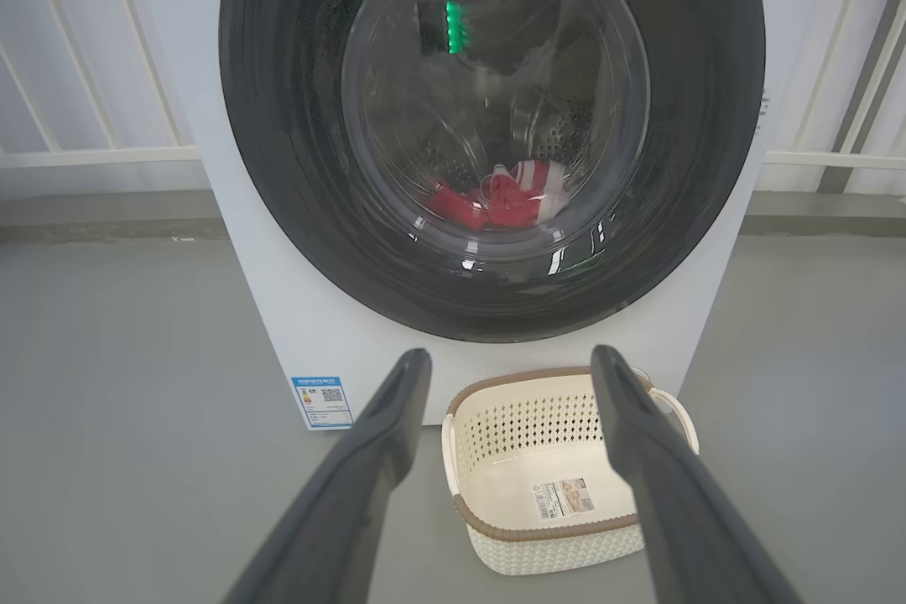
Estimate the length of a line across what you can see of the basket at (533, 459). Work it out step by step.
Physical size ≈ 23.6 cm
Edge pixels: (515, 375), (558, 571)
Size in the image = √((558 - 515)² + (571 - 375)²) = 201 px
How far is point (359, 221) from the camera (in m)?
0.42
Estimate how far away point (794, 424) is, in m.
0.67
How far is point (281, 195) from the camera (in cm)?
38.6
